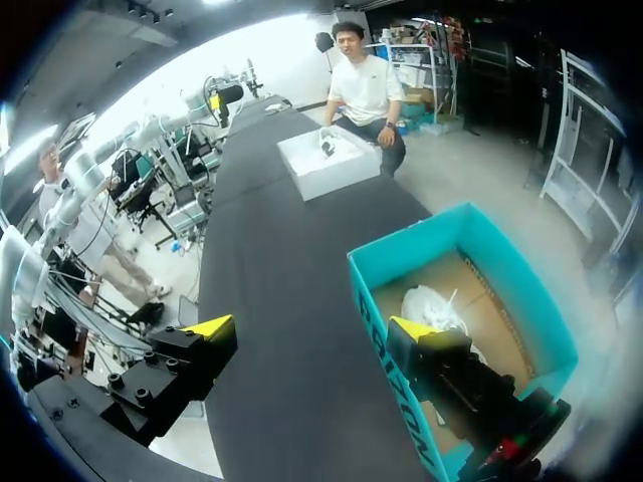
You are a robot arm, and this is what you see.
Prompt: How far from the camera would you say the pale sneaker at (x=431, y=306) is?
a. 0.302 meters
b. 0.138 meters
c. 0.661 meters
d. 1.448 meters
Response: a

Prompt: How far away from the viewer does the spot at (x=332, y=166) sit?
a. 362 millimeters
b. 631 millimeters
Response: b

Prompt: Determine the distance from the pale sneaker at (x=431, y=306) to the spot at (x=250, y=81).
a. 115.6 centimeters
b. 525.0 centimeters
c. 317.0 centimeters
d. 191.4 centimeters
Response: d

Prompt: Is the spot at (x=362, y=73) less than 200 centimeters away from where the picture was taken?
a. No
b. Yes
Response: b

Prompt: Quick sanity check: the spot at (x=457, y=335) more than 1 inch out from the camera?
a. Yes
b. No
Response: a

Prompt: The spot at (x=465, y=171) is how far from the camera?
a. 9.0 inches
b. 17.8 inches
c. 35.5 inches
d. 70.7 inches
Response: d

